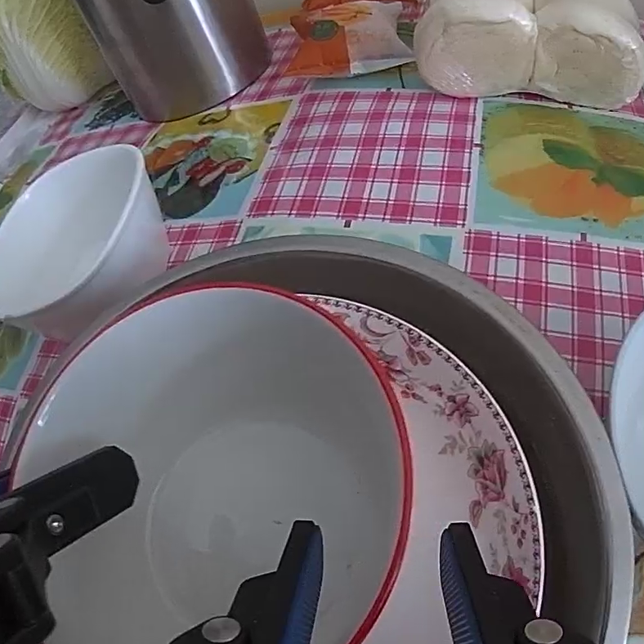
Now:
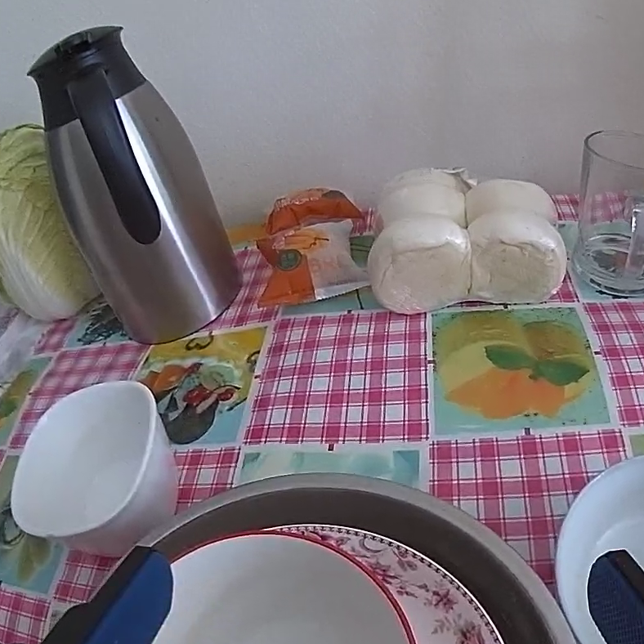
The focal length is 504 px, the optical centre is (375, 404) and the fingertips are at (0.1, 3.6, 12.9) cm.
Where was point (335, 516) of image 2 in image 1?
[337, 289]
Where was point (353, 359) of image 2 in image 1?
[386, 134]
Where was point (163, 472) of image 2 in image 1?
[150, 245]
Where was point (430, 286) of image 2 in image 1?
[485, 65]
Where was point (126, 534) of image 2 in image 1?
[95, 308]
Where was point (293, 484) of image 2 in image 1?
[290, 245]
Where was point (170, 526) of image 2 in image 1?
[141, 294]
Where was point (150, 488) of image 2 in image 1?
[128, 256]
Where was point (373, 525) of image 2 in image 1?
[383, 304]
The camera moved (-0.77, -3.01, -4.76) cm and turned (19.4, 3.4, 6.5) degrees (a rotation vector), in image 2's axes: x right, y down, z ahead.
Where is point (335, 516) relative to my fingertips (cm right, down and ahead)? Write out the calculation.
Same point in image 1: (337, 289)
Lens distortion: too large to triangulate
Depth ≈ 22.5 cm
Right of the camera = (x − centre x) × depth / focal length = (335 − 375) × 22.5 / 504 = -1.8 cm
Down from the camera = (y − centre y) × depth / focal length = (516 − 404) × 22.5 / 504 = 5.0 cm
From the fingertips = (right, down, depth) − fingertips = (-1.8, 5.0, 22.5) − (0.1, 3.6, 12.9) = (-1.9, 1.4, 9.6) cm
Between the fingers? no
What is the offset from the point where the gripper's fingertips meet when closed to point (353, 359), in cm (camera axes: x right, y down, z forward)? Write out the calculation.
Same point in image 1: (386, 134)
Lens distortion: too large to triangulate
Depth ≈ 35.7 cm
Right of the camera = (x − centre x) × depth / focal length = (353 − 375) × 35.7 / 504 = -1.6 cm
Down from the camera = (y − centre y) × depth / focal length = (359 − 404) × 35.7 / 504 = -3.2 cm
From the fingertips = (right, down, depth) − fingertips = (-1.6, -3.2, 35.7) − (0.1, 3.6, 12.9) = (-1.7, -6.8, 22.8) cm
Between the fingers? no
